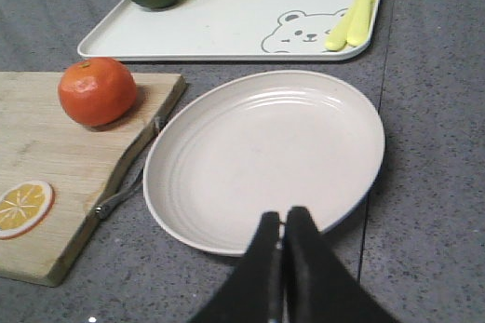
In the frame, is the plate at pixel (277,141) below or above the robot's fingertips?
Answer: Above
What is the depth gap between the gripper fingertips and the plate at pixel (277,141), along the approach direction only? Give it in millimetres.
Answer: Around 272 millimetres
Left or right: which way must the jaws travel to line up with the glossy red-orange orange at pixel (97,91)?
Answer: Left
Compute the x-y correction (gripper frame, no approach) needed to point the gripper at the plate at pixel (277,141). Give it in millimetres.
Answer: 6 millimetres to the left; 88 millimetres down
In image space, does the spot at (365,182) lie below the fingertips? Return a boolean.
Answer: False
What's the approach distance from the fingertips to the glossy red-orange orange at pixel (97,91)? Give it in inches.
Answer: Around 12.6 inches
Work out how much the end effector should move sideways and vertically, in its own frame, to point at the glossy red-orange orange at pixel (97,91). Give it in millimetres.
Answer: 177 millimetres to the left; 57 millimetres down
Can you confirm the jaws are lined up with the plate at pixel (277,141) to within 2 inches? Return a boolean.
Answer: False
